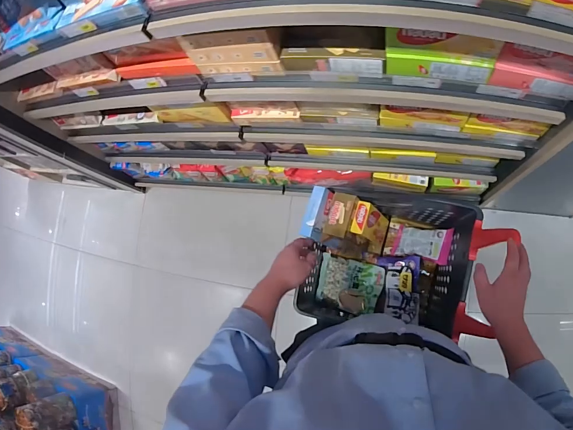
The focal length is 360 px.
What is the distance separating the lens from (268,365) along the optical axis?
481mm

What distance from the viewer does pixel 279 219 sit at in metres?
1.469

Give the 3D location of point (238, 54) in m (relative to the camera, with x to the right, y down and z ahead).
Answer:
(-0.108, -0.309, 0.651)

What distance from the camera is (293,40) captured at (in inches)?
25.40

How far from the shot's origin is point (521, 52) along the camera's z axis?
48.0cm

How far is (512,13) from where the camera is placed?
1.190 feet

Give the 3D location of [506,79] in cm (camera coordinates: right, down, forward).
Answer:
(40.5, -26.2, 54.6)

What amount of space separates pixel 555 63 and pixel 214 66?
0.681 metres

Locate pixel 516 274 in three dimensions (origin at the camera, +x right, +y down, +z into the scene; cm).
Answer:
(36.3, 10.1, 47.9)

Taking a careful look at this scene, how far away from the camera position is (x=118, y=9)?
510 millimetres

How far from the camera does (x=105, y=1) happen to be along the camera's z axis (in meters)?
0.519

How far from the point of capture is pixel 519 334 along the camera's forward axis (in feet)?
1.360

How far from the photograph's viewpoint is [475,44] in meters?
0.496
